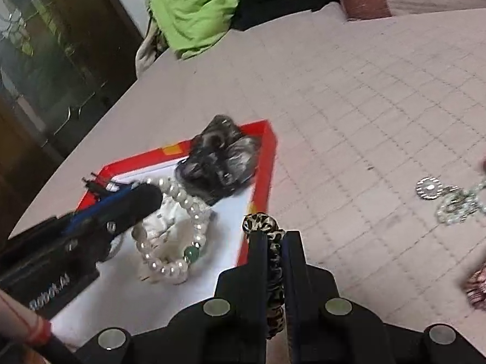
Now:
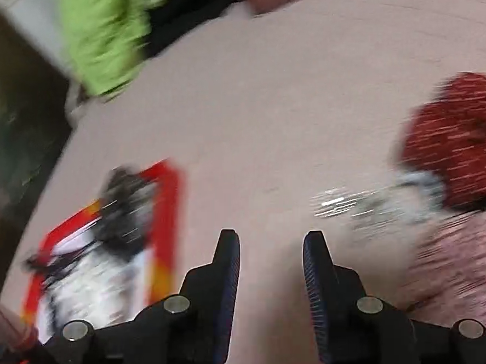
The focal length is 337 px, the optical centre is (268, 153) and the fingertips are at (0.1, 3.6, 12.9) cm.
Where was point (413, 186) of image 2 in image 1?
out of view
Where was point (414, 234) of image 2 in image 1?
out of view
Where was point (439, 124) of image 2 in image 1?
out of view
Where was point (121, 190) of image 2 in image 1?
[221, 136]
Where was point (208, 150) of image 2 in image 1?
[301, 125]
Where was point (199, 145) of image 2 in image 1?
[291, 119]
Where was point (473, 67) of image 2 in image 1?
out of view
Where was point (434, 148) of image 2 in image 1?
out of view
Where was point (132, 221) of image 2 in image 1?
[227, 166]
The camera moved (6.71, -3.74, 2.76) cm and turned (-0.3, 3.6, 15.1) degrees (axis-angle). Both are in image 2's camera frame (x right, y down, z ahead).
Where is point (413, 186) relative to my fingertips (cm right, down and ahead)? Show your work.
In image 1: out of view, so can't triangulate
Depth: about 19.5 cm
Right of the camera: about 9.0 cm
Down from the camera: about 2.1 cm
From the fingertips = (right, down, depth) - fingertips = (9.0, 2.1, 19.5) - (0.1, 3.6, 12.9) = (8.9, -1.5, 6.6) cm
If I closed now, would that point be between the fingertips? no
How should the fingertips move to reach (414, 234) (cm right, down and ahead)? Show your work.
In image 1: out of view, so can't triangulate
Depth: about 17.6 cm
Right of the camera: about 8.4 cm
Down from the camera: about 4.6 cm
From the fingertips = (right, down, depth) - fingertips = (8.4, 4.6, 17.6) - (0.1, 3.6, 12.9) = (8.3, 1.0, 4.7) cm
If I closed now, would that point be between the fingertips? no
